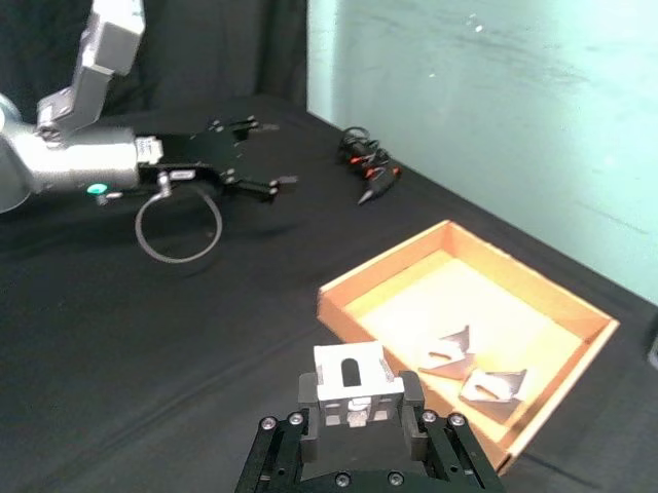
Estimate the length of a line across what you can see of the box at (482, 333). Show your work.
Physical span ≈ 20.0 cm
Edges: (385, 252), (562, 400)
Apparent span = √((562 − 385)² + (400 − 252)²) = 231 px
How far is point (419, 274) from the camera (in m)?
0.460
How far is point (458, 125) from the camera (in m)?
0.886
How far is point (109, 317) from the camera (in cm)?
37.1
